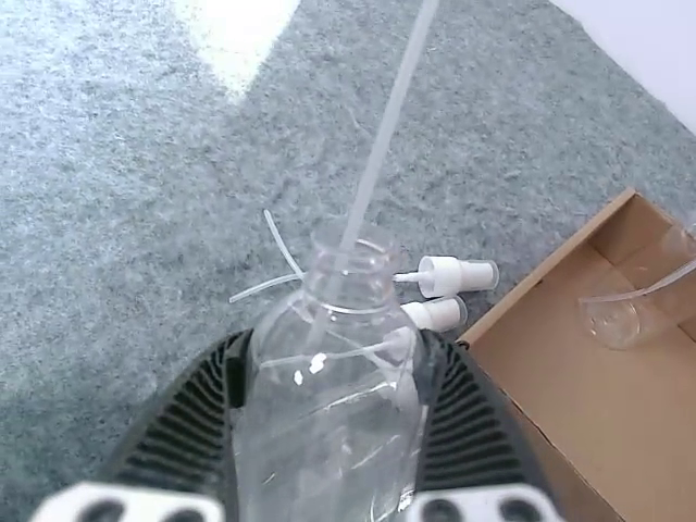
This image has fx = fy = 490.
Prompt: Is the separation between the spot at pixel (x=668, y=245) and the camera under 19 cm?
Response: No.

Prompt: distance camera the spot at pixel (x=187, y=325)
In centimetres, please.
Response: It's 23.3 cm away.

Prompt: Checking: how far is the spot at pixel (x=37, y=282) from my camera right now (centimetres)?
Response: 22.9 cm.

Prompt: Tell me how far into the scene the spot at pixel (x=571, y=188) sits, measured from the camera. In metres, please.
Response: I'd estimate 0.332 m.

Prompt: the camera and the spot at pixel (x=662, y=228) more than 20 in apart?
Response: No.

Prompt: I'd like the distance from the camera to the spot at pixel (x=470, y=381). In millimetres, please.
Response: The depth is 106 mm.

